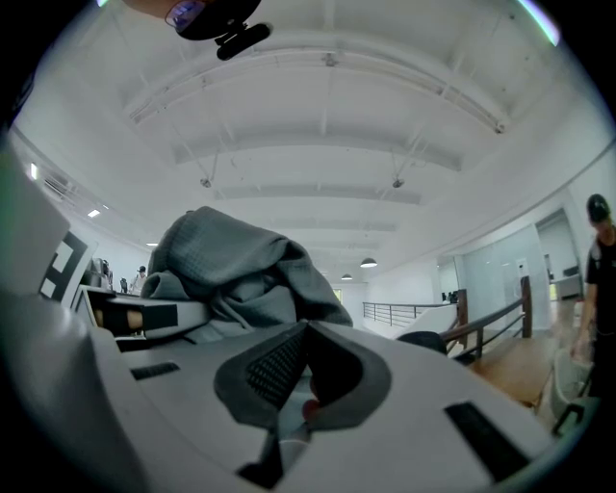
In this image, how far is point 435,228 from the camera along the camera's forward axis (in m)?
2.975

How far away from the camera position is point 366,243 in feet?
17.659

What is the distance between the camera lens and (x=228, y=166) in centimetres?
247.3

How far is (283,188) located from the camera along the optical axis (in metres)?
3.255

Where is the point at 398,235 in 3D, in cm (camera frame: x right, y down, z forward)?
(301.7, -42.1, 443.5)

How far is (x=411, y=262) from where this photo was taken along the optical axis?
380.7 centimetres

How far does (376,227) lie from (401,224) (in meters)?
0.871

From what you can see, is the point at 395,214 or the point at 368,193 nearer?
the point at 368,193

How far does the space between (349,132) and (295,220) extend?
9.841ft

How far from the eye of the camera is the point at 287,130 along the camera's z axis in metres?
1.856

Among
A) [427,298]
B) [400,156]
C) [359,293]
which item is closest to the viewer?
[400,156]

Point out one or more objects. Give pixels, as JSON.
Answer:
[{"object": "garment", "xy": [231, 260]}]

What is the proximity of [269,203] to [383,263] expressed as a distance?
4624mm

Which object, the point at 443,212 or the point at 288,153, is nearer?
the point at 288,153

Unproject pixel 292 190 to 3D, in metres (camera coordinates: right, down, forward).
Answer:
(-0.410, -1.357, 3.254)

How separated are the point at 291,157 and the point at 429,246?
396.6cm

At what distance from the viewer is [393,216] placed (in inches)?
157.81

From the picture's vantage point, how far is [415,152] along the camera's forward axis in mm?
1931
